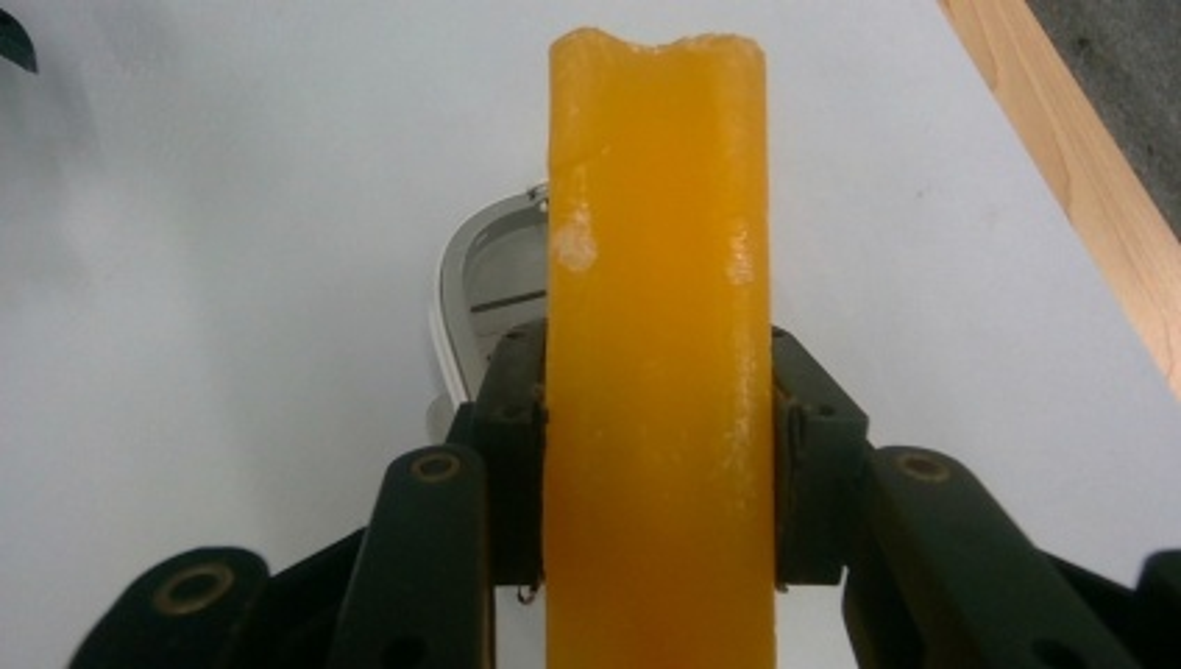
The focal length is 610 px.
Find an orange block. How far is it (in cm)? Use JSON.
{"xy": [658, 525], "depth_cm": 7.9}
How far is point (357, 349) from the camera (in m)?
0.23
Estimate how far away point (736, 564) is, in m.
0.08
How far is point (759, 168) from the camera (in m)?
0.09
